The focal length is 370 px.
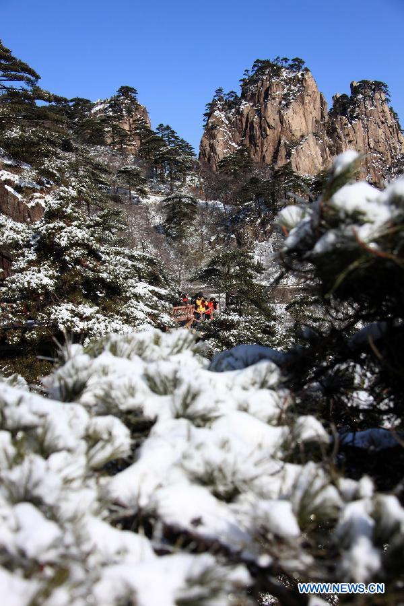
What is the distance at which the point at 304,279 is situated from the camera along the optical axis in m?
1.65

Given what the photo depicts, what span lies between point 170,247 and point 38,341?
2380 cm

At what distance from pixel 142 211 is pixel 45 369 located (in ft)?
92.1

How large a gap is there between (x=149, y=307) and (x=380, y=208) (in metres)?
8.76

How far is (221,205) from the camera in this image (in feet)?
128

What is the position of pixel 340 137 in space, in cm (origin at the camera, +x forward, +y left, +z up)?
(5028, -1872, 2246)

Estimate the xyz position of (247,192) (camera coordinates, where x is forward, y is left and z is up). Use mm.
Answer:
(34062, -4166, 10153)

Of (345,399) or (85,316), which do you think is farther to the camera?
(85,316)

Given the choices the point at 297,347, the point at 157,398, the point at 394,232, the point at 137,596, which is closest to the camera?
the point at 137,596

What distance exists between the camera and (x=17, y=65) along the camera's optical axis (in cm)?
1914

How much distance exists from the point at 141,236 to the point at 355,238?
3039 centimetres

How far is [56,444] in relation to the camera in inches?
44.8

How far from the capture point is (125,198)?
117 ft

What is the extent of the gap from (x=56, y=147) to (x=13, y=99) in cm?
391

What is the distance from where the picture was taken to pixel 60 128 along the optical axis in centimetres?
2700

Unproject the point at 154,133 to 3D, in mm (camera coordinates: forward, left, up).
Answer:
(43125, 5509, 19652)

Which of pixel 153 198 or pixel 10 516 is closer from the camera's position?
pixel 10 516

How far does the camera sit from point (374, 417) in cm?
182

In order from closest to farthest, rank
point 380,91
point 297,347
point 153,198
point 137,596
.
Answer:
point 137,596 → point 297,347 → point 153,198 → point 380,91

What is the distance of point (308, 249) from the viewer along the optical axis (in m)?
1.47

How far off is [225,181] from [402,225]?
130ft

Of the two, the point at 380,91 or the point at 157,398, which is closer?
the point at 157,398

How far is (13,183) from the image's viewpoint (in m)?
17.1
